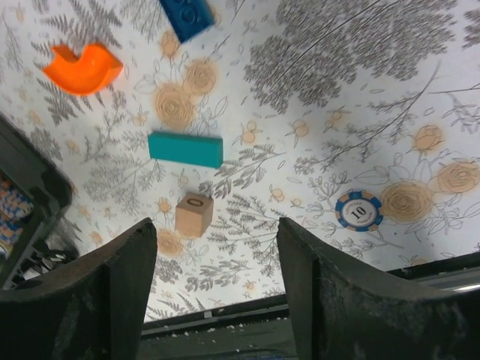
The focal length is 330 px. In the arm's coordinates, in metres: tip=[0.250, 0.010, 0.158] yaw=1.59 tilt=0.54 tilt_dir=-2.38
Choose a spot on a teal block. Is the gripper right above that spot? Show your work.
Teal block: at (178, 148)
Spot straight below the gripper: (287, 125)
Error right in the image ~ -0.101 m
Error up in the image ~ -0.030 m
Image right, in the arm's axes = (cos(yaw), sin(yaw)) = (cos(1.59), sin(1.59)) = (-0.019, 1.000)
Image up, in the arm's axes = (-sin(yaw), cos(yaw)) = (-1.000, -0.019)
Move = error right * image right + error up * image up = -0.101 * (-0.019, 1.000) + (-0.030) * (-1.000, -0.019) = (0.032, -0.100) m
Target = tip + move = (0.250, 0.010) + (0.032, -0.100) = (0.282, -0.090) m
Length of the move = sqrt(0.032**2 + (-0.100)**2) = 0.105 m
Lined up (within 0.02 m)? 0.105 >= 0.02, so no
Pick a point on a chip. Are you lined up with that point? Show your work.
Chip: at (357, 208)
Spot straight below the gripper: (287, 125)
Error right in the image ~ 0.068 m
Error up in the image ~ -0.067 m
Image right, in the arm's axes = (cos(yaw), sin(yaw)) = (cos(1.59), sin(1.59)) = (-0.019, 1.000)
Image up, in the arm's axes = (-sin(yaw), cos(yaw)) = (-1.000, -0.019)
Move = error right * image right + error up * image up = 0.068 * (-0.019, 1.000) + (-0.067) * (-1.000, -0.019) = (0.066, 0.069) m
Target = tip + move = (0.250, 0.010) + (0.066, 0.069) = (0.316, 0.079) m
Length of the move = sqrt(0.066**2 + 0.069**2) = 0.095 m
Lined up (within 0.02 m)? 0.095 >= 0.02, so no
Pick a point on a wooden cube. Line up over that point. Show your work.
Wooden cube: at (194, 209)
Spot straight below the gripper: (287, 125)
Error right in the image ~ -0.080 m
Error up in the image ~ -0.087 m
Image right, in the arm's axes = (cos(yaw), sin(yaw)) = (cos(1.59), sin(1.59)) = (-0.019, 1.000)
Image up, in the arm's axes = (-sin(yaw), cos(yaw)) = (-1.000, -0.019)
Move = error right * image right + error up * image up = -0.080 * (-0.019, 1.000) + (-0.087) * (-1.000, -0.019) = (0.089, -0.078) m
Target = tip + move = (0.250, 0.010) + (0.089, -0.078) = (0.339, -0.068) m
Length of the move = sqrt(0.089**2 + (-0.078)**2) = 0.118 m
Lined up before the move (within 0.02 m)? 0.118 >= 0.02, so no
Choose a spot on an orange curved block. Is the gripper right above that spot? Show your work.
Orange curved block: at (83, 74)
Spot straight below the gripper: (287, 125)
Error right in the image ~ -0.198 m
Error up in the image ~ 0.035 m
Image right, in the arm's axes = (cos(yaw), sin(yaw)) = (cos(1.59), sin(1.59)) = (-0.019, 1.000)
Image up, in the arm's axes = (-sin(yaw), cos(yaw)) = (-1.000, -0.019)
Move = error right * image right + error up * image up = -0.198 * (-0.019, 1.000) + 0.035 * (-1.000, -0.019) = (-0.031, -0.199) m
Target = tip + move = (0.250, 0.010) + (-0.031, -0.199) = (0.219, -0.189) m
Length of the move = sqrt((-0.031)**2 + (-0.199)**2) = 0.201 m
Lined up (within 0.02 m)? 0.201 >= 0.02, so no
